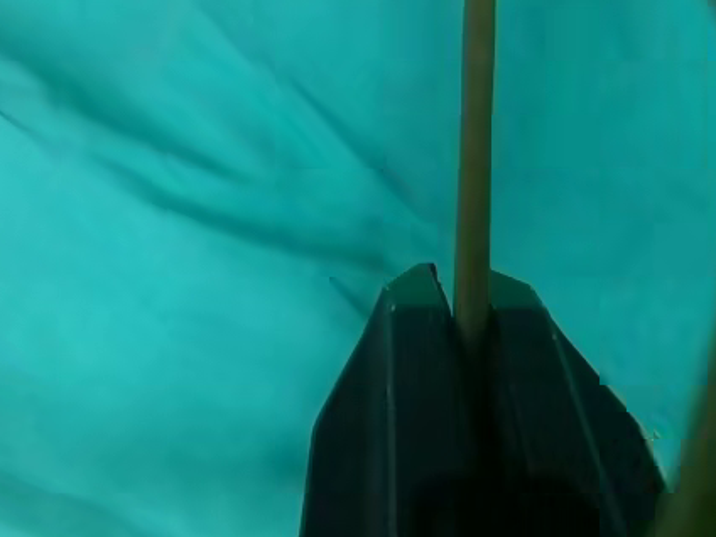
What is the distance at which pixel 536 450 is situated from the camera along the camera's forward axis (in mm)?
62

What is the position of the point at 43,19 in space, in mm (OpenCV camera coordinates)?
(-89, -70, 188)

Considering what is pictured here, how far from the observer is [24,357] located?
0.185m

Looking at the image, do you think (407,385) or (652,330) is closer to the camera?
(407,385)

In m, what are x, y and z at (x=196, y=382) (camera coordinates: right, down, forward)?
(-0.041, 0.029, 0.172)

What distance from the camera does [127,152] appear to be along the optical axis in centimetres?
17.4

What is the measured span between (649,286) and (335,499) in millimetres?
118

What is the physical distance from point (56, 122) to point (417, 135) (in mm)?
99

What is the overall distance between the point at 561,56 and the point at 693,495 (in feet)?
0.381

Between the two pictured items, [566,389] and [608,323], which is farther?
[608,323]

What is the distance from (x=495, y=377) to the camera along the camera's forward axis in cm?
6.9

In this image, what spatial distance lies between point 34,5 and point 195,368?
113 millimetres

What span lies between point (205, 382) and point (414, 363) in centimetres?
11.3

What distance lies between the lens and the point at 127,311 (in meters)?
0.177

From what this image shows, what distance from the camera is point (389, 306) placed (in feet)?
0.258

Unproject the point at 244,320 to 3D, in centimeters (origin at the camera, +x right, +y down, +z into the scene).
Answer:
(-2.9, 1.3, 16.9)

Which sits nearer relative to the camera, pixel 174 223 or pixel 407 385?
pixel 407 385

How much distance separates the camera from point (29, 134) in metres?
0.185

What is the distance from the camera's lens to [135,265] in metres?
0.176

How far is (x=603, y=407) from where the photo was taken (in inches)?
2.63

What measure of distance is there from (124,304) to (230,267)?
3.2 centimetres
